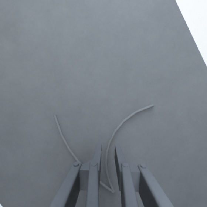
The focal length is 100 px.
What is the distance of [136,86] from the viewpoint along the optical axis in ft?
0.63

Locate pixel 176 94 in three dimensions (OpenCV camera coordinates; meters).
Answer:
(0.138, -0.017, 0.190)

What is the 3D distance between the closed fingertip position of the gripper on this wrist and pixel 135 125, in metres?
0.10

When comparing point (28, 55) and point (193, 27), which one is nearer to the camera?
point (28, 55)

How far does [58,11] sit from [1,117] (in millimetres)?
234

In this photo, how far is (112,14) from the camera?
17.7 centimetres

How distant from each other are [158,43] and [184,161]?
0.778 feet

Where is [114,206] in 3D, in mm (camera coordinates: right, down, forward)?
(24, 230, 226)

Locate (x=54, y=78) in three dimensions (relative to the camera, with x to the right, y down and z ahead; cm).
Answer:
(-9.5, -4.9, 19.5)

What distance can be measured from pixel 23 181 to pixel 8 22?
327 mm

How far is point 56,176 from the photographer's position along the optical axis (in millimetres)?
222

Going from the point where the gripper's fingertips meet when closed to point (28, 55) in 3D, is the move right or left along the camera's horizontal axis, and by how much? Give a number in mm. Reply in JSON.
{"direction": "left", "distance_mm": 147}

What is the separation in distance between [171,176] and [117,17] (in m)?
0.33

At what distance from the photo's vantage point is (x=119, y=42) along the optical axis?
18.3 cm

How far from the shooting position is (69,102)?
0.656 feet

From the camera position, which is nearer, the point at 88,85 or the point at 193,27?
the point at 88,85

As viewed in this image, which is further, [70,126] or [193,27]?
[193,27]

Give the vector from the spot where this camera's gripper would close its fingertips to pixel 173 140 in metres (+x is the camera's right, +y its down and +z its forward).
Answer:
(0.135, 0.014, 0.076)

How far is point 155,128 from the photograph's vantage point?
0.656 ft

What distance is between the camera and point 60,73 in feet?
0.64

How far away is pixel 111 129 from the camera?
0.20 metres

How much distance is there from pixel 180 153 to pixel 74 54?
0.936 ft

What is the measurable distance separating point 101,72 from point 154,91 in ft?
0.35

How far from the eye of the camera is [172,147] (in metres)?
0.20
